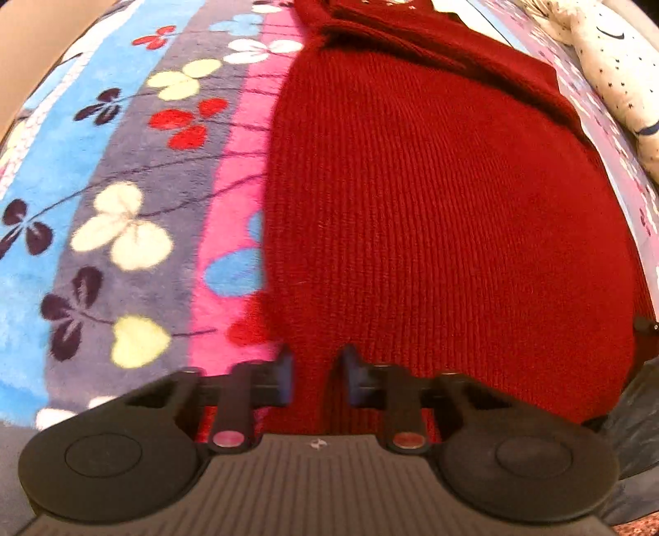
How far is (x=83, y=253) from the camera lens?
153mm

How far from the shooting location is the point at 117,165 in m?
0.176

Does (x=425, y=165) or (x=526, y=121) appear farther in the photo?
(x=526, y=121)

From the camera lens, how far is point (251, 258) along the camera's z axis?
6.96 inches

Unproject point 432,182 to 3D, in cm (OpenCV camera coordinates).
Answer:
(8.3, -7.0, 21.0)

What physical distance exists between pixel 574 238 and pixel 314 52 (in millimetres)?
318

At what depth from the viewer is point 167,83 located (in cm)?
21.0

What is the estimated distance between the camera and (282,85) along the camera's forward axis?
214 millimetres

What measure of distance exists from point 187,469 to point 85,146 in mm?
250

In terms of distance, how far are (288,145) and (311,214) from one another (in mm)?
57

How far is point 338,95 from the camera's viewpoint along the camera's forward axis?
221 millimetres

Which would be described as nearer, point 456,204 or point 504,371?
point 504,371

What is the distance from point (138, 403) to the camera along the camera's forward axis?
71 mm

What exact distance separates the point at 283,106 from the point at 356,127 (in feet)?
0.188

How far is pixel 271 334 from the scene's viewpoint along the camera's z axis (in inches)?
6.58

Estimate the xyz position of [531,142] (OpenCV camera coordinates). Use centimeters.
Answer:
(24.6, -15.6, 27.0)

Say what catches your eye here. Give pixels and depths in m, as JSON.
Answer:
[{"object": "flowered fleece blanket", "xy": [103, 173], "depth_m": 0.172}, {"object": "dark red ribbed knit garment", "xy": [432, 198], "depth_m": 0.205}]
